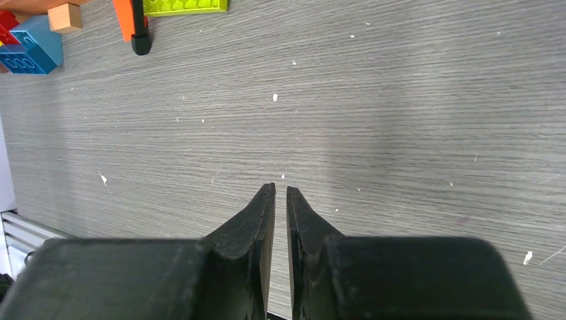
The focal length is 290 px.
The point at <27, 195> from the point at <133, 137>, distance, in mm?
I'd say 349 mm.
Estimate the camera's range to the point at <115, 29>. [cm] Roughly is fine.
It's about 31 cm away.
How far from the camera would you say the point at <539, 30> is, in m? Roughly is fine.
0.14 m or so.
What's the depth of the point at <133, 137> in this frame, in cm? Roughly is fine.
32 cm or so.
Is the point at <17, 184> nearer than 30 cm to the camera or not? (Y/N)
N
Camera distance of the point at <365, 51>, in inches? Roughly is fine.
The camera is 7 in from the point at <365, 51>.
